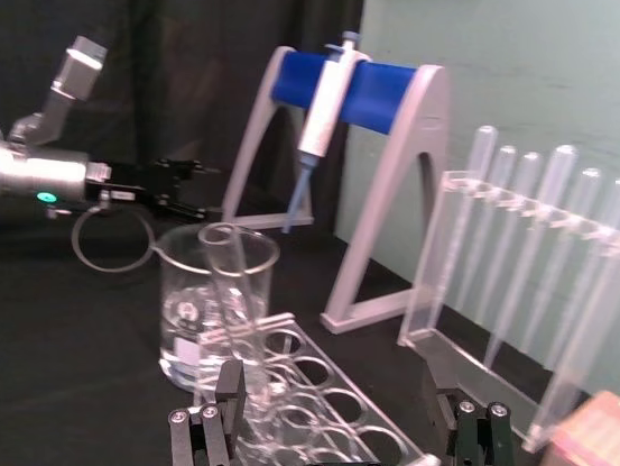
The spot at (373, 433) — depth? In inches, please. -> 13.9
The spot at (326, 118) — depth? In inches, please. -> 19.4
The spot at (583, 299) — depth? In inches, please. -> 13.0
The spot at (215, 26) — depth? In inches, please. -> 34.8
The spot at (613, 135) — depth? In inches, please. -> 25.3
